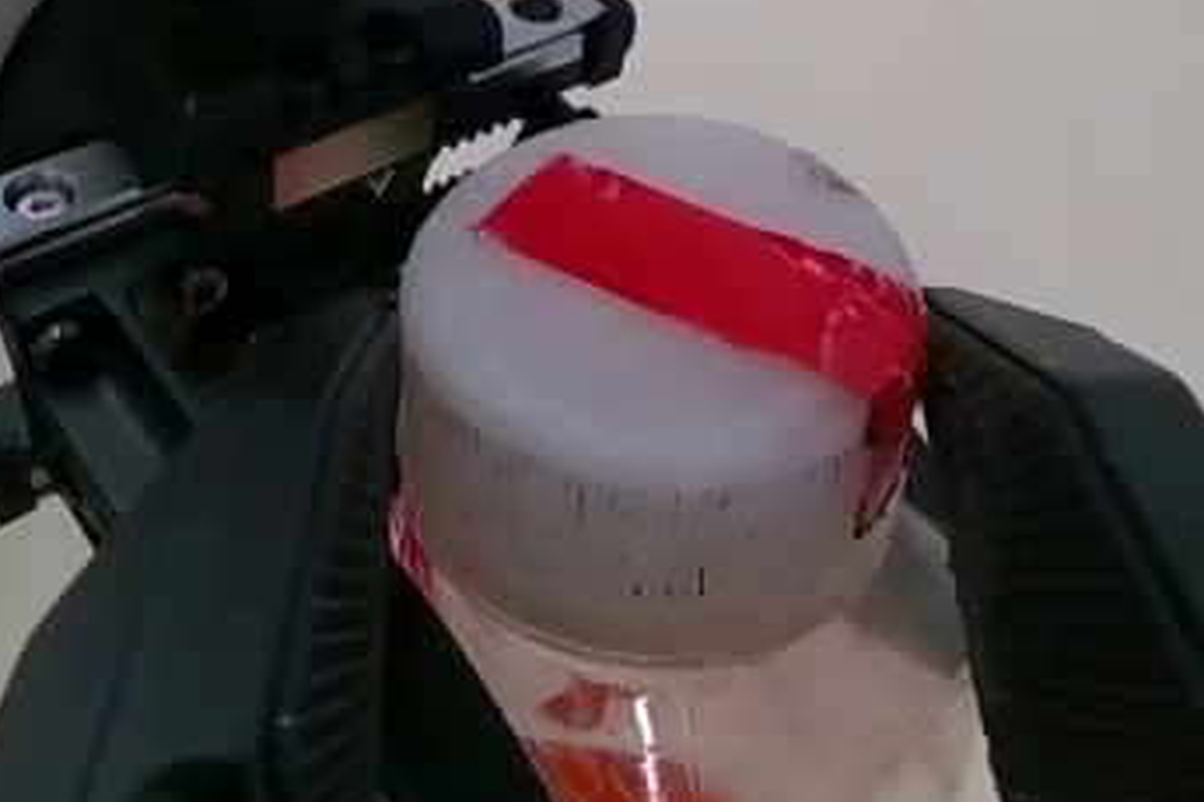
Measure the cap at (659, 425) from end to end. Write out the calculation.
Real span: about 4.1 cm
Edge pixels: (654, 656), (667, 121)
Apparent span = sqrt((667 - 654)^2 + (656 - 121)^2) = 535 px
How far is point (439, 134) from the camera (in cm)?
14.8
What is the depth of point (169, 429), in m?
0.12
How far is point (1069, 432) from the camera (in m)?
0.07
